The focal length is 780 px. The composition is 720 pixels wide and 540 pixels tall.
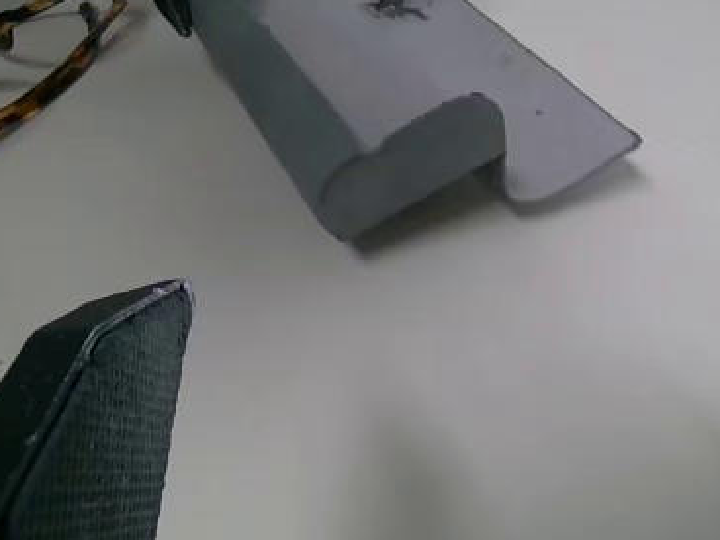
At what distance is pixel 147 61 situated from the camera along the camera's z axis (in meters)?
0.301

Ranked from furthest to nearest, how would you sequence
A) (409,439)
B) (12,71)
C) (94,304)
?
(12,71), (409,439), (94,304)

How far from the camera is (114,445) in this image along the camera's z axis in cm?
7.7

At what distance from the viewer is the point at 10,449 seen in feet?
0.205

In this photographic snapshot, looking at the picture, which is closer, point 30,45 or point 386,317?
point 386,317

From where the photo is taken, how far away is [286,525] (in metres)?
0.171

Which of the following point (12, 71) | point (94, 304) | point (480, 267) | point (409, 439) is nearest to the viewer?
point (94, 304)

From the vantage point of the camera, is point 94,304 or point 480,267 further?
point 480,267

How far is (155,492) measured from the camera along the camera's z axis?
8.8 cm

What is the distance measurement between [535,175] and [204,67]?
13.4cm

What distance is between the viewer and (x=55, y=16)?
31.9 cm

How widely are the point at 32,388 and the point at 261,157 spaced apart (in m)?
0.202

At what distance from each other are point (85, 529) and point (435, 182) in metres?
0.175

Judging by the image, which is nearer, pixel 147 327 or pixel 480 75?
pixel 147 327

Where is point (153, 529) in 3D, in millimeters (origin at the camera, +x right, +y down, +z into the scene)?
(-23, 29, 87)

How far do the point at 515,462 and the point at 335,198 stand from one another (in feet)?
0.285

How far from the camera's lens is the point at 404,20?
0.325 meters

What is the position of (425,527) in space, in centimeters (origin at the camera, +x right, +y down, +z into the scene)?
(1.5, 5.7, 17.2)

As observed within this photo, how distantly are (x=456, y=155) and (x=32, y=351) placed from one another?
17.1 cm

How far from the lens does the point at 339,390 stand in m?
0.197

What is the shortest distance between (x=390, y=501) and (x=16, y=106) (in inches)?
7.39

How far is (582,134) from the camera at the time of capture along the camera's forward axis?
0.272 m

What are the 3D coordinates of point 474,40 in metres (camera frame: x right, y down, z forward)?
(0.047, -0.094, 0.313)
